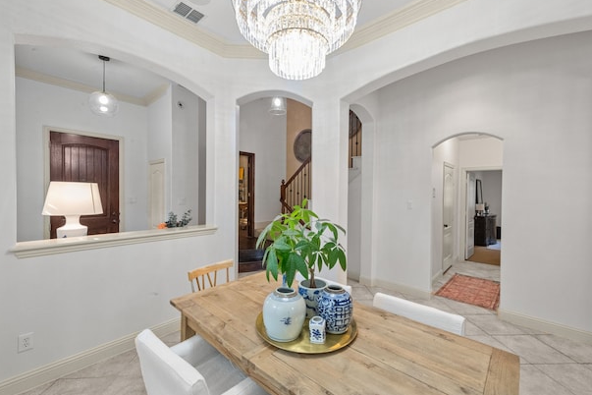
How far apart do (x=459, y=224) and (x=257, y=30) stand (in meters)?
5.52

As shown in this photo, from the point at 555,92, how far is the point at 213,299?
3814mm

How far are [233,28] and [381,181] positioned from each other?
2802 millimetres

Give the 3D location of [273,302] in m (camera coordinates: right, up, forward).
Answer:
(-0.10, -0.48, 1.24)

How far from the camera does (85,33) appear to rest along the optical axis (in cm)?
220

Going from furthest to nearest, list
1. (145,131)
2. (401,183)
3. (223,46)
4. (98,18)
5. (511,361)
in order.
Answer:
(145,131) > (401,183) > (223,46) > (98,18) > (511,361)

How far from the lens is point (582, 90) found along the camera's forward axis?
8.47 ft

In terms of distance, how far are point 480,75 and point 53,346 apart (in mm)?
4964

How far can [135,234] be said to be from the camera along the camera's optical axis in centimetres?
258

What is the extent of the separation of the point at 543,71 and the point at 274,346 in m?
3.75

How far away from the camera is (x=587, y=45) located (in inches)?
100

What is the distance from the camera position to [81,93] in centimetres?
440

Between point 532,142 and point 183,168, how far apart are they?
4.77 metres

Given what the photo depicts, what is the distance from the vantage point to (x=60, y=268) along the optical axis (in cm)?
212

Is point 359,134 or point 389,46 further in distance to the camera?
point 359,134

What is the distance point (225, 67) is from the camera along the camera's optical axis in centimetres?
318

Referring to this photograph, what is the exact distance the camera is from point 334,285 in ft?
4.81

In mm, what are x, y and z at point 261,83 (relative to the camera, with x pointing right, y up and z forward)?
(-405, 1368, 3209)

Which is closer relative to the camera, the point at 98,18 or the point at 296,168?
the point at 98,18

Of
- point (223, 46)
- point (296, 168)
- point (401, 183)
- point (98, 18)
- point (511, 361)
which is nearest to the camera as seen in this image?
point (511, 361)

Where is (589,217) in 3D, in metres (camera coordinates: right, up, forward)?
(2.87, -0.19, 2.55)

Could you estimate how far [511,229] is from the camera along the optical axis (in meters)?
3.01

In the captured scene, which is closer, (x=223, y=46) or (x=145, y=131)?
(x=223, y=46)
